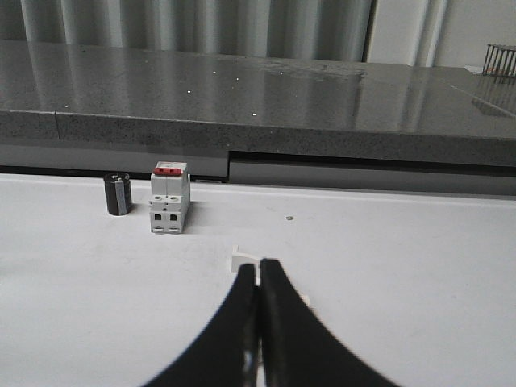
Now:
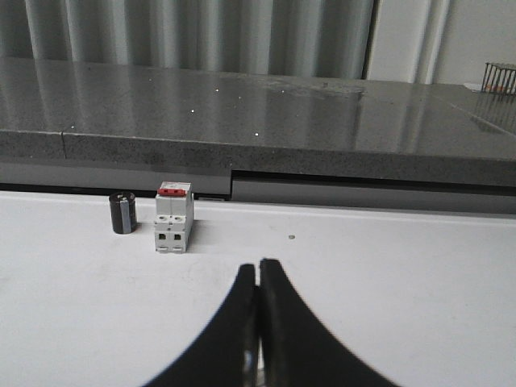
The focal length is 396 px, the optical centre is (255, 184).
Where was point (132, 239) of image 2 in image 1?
[127, 219]
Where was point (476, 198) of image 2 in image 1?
[477, 179]
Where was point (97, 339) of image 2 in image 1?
[92, 319]
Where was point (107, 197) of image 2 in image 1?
[102, 179]
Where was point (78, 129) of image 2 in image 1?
[72, 109]
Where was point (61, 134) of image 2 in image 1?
[54, 113]
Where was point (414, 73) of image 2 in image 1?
[414, 56]
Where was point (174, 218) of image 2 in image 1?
[170, 198]
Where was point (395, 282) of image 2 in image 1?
[394, 262]
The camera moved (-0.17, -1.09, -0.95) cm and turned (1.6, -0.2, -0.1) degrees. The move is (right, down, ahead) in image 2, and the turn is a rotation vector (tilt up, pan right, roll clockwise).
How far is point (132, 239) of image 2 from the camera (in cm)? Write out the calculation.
Same point in image 1: (127, 219)
Lens distortion: small
Without the rotation = (127, 219) rotated by (-1.6, 0.2, 0.1) degrees = (128, 230)
Parallax in y = 230 - 239 = -9 px, too small to triangulate
Depth by eye ≈ 48.8 cm
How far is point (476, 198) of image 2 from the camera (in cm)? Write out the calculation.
Same point in image 1: (477, 179)
Lens distortion: small
Without the rotation = (477, 179) rotated by (-1.6, 0.2, 0.1) degrees = (479, 190)
Parallax in y = 190 - 198 = -8 px, too small to triangulate
Depth by eye ≈ 60.0 cm
